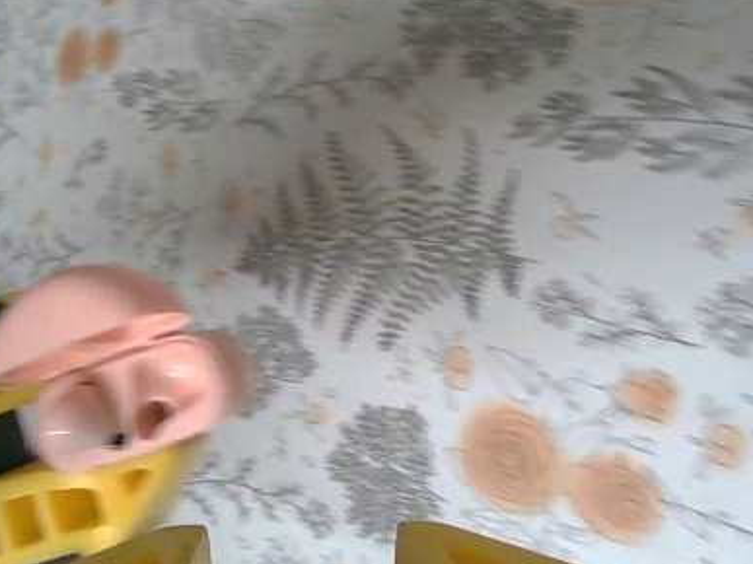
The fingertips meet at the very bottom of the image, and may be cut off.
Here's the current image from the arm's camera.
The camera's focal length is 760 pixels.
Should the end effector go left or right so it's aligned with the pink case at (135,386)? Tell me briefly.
Left!
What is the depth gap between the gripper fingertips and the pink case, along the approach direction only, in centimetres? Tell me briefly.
About 6.4 centimetres, forward only.
